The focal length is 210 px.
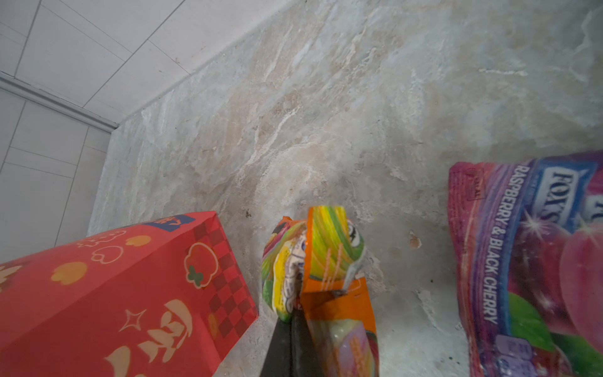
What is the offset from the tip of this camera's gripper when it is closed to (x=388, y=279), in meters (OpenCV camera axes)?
(0.075, 0.003, 0.064)

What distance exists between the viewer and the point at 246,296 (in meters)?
0.21

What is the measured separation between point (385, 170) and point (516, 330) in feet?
0.38

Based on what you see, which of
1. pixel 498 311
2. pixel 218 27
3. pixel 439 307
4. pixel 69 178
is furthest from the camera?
pixel 69 178

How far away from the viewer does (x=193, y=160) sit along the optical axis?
35.2 centimetres

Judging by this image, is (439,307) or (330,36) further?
(330,36)

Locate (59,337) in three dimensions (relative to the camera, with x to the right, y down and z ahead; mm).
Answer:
(-113, 61, 102)

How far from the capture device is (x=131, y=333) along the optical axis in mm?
127

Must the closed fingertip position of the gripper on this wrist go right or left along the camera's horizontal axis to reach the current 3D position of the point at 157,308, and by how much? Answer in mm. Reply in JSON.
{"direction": "left", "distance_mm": 87}

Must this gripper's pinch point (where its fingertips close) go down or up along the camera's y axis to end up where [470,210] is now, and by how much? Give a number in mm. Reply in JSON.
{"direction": "up", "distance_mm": 46}

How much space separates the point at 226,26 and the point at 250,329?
0.44 meters

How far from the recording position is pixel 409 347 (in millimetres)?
142

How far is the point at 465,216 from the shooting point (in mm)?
120

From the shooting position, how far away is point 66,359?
0.10 m

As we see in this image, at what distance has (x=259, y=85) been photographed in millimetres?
298

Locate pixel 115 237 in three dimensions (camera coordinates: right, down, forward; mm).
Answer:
(-135, 24, 163)

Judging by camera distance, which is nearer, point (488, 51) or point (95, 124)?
point (488, 51)

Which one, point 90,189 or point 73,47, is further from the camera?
point 90,189

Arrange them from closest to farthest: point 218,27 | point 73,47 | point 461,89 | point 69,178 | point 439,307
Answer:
point 439,307 → point 461,89 → point 218,27 → point 73,47 → point 69,178

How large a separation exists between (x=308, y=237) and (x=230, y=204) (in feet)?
0.69

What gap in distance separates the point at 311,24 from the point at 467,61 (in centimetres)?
18.6

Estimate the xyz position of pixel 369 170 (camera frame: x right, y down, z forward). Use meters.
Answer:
(0.069, -0.027, 0.185)

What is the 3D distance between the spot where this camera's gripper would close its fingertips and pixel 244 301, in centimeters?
12.9

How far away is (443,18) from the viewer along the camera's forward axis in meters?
0.18

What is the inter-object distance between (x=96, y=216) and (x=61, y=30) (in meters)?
0.39

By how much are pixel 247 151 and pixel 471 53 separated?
0.771ft

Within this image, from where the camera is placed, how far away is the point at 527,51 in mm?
143
